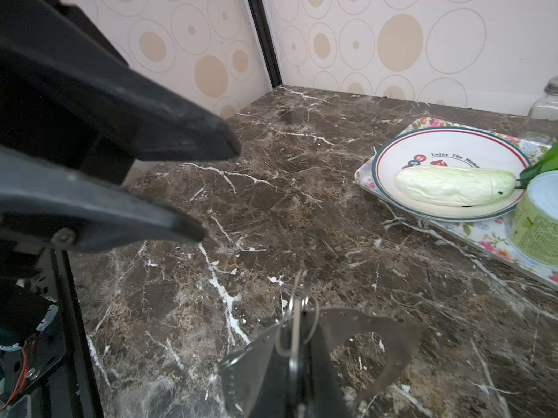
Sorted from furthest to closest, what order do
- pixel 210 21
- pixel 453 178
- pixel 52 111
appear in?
pixel 210 21, pixel 453 178, pixel 52 111

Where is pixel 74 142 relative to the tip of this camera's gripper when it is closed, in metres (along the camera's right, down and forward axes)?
(-0.096, -0.077, 0.014)

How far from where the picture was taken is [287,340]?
0.271 feet

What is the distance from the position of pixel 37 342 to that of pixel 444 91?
821 millimetres

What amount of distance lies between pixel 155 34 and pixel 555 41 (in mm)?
796

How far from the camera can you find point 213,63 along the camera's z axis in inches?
27.67

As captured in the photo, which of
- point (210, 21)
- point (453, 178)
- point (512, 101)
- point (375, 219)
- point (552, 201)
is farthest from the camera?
point (210, 21)

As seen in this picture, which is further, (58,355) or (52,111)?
(58,355)

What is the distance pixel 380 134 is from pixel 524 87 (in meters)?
0.26

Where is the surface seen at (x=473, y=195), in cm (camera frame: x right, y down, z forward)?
(23.2, -1.5, 25.9)

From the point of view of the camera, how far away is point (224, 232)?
1.319ft

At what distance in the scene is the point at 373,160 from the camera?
0.37 metres

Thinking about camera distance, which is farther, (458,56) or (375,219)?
(458,56)

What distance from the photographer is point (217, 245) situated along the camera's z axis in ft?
1.27

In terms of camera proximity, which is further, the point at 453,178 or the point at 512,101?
the point at 512,101

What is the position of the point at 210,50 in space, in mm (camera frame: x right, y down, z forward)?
(-191, -423, 686)

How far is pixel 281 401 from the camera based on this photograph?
0.06 meters

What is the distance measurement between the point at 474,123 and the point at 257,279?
462 millimetres

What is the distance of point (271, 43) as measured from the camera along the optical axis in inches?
30.12

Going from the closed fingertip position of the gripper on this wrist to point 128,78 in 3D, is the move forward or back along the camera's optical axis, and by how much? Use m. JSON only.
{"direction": "back", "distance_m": 0.026}

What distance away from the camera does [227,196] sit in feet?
1.53

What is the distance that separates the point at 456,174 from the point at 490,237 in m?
0.08

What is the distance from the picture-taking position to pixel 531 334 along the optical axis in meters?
0.19

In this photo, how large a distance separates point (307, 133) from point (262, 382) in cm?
52.1

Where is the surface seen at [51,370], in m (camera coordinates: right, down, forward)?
(-0.284, 0.190, 0.323)

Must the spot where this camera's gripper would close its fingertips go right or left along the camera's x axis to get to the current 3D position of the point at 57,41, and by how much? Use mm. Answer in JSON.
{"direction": "left", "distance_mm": 70}

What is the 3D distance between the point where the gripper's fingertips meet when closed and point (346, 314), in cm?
18.2
